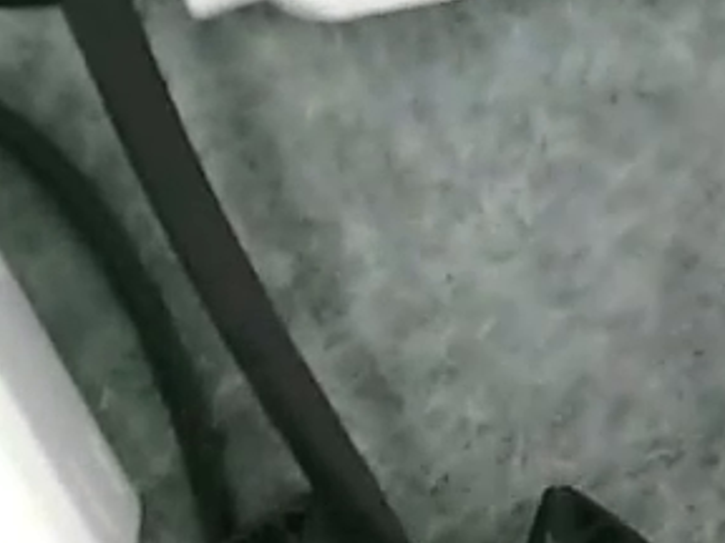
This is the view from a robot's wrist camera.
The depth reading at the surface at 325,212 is 12.9 centimeters.
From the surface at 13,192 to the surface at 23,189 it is 0.1 centimeters.
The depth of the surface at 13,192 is 12.3 centimeters.
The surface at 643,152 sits 13.7 centimeters from the camera.
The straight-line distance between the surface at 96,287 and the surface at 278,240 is 2.0 centimeters.
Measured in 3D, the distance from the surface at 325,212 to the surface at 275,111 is 1.2 centimeters.
